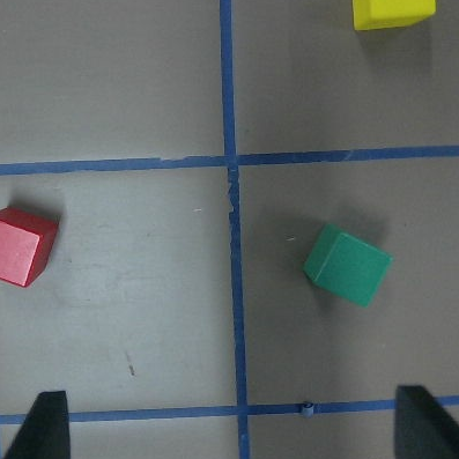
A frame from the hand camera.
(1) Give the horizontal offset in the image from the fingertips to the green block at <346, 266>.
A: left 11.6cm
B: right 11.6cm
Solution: B
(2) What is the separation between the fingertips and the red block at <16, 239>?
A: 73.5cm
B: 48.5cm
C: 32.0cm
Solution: C
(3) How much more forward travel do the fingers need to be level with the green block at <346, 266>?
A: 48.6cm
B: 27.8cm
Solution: B
